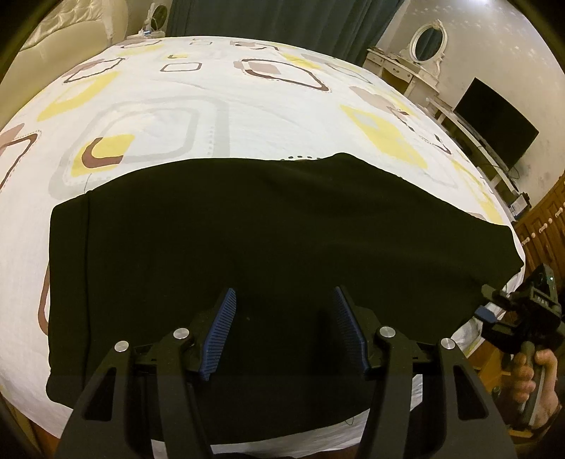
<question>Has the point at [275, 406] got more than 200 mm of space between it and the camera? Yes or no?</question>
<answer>no</answer>
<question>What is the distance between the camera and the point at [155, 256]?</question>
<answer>The camera is 128 mm from the point at [155, 256].</answer>
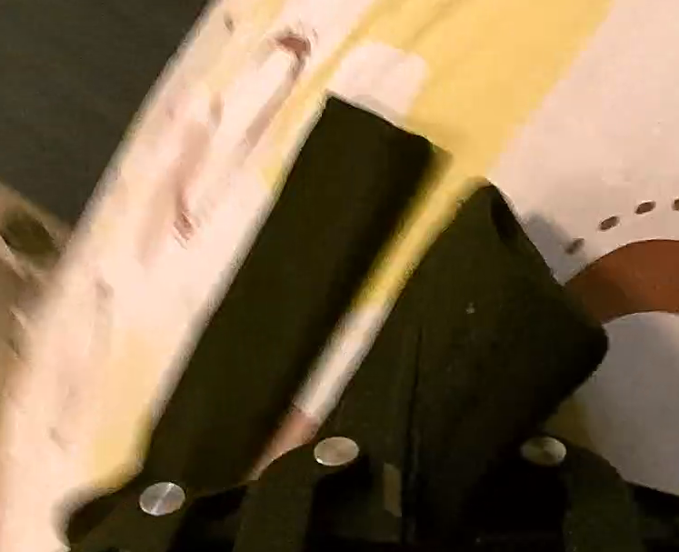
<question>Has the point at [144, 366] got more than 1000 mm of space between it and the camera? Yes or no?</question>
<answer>no</answer>
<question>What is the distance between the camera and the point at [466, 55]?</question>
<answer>The camera is 254 mm from the point at [466, 55].</answer>
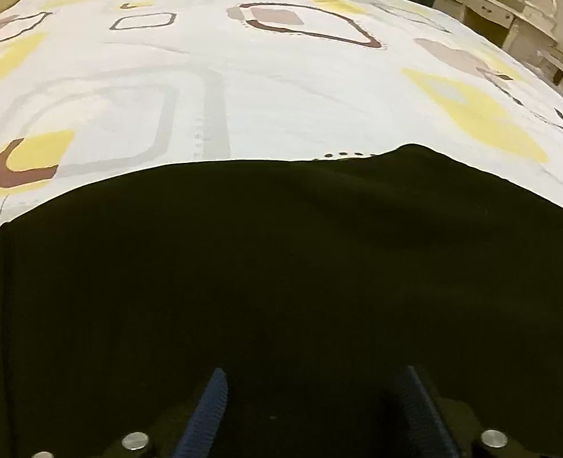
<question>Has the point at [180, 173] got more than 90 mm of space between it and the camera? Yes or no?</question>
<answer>yes</answer>
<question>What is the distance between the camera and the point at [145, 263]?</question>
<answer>The camera is 147 mm from the point at [145, 263].</answer>
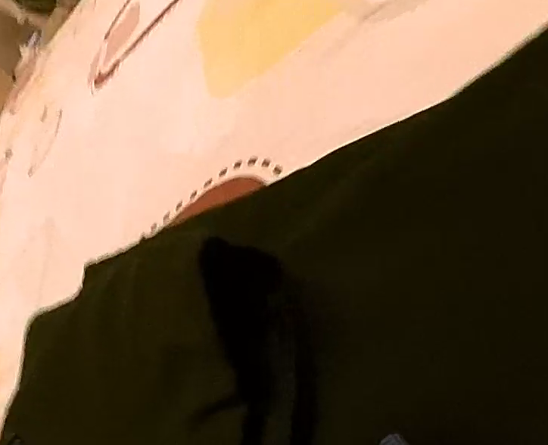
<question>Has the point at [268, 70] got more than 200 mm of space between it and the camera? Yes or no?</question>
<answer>yes</answer>
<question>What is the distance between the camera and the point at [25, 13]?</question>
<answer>The camera is 2173 mm from the point at [25, 13].</answer>
